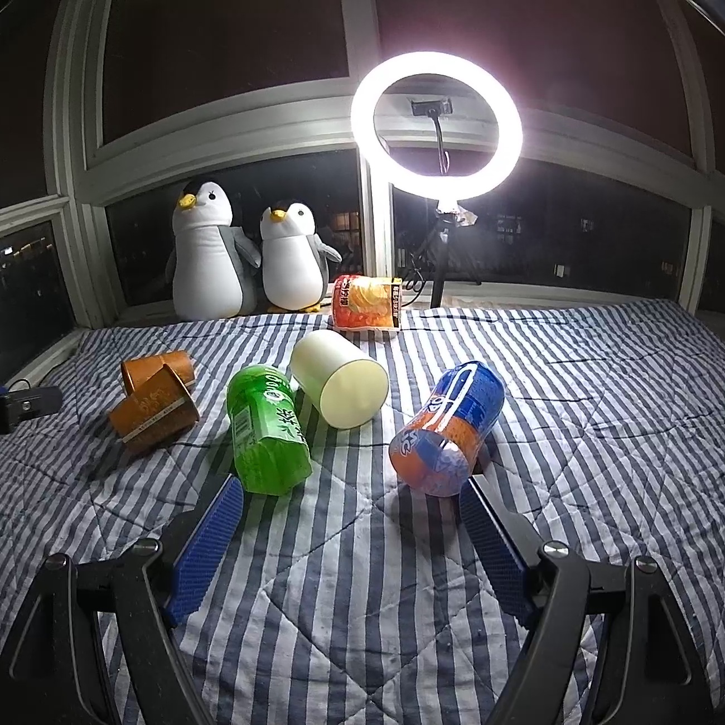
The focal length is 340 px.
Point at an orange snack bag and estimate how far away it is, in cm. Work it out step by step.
Position in the image: (368, 304)
Endpoints: (332, 303), (400, 304)
Span in pixels = sqrt((400 - 332)^2 + (304 - 303)^2) = 68 px
Real span: about 9.9 cm
Distance from the camera = focal length * real span / span in pixels = 340 * 9.9 / 68 = 49.5 cm
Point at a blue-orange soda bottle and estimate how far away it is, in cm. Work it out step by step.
Position in the image: (446, 430)
Endpoints: (422, 406), (479, 451)
Span in pixels = sqrt((479 - 422)^2 + (451 - 406)^2) = 73 px
Real span: about 5.6 cm
Distance from the camera = focal length * real span / span in pixels = 340 * 5.6 / 73 = 26.1 cm
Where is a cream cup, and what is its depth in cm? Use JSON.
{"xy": [340, 377], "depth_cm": 31.0}
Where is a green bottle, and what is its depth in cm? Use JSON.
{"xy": [267, 433], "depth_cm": 24.9}
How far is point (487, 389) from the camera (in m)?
0.286
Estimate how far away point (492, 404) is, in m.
0.283
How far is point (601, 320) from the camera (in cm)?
50.2
